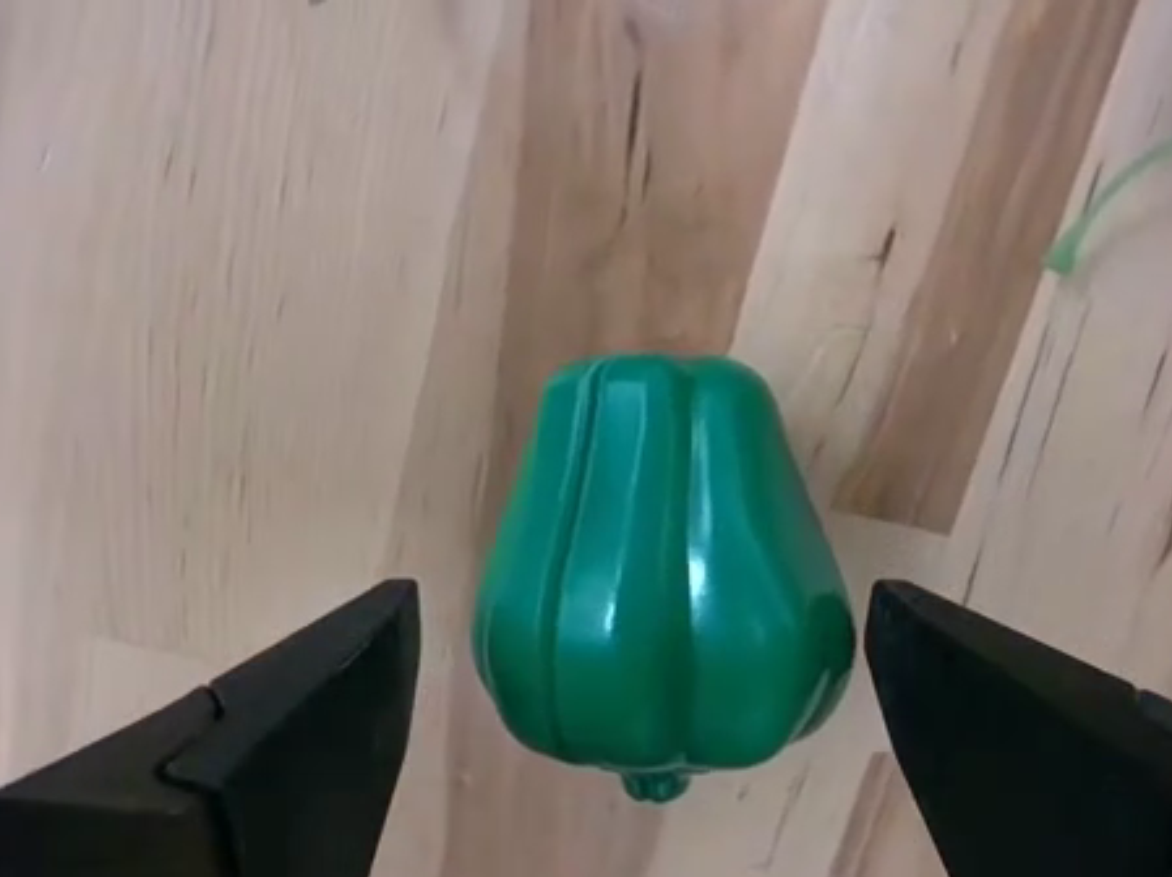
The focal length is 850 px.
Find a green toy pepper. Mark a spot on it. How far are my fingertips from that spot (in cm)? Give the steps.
Where the fingertips would meet: at (663, 625), depth: about 11.0 cm
Green toy pepper: at (656, 614), depth: about 9.4 cm
Forward = object depth - fingertip depth = 9.4 - 11.0 = -1.6 cm
Right of the fingertips: about -0.2 cm
Down from the fingertips: about -0.4 cm
Total distance = sqrt(forward^2 + right^2 + down^2) = sqrt((-1.6)^2 + (-0.2)^2 + (-0.4)^2) = 1.7 cm
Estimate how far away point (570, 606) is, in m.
0.095
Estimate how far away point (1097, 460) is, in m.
0.138
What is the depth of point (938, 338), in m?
0.131
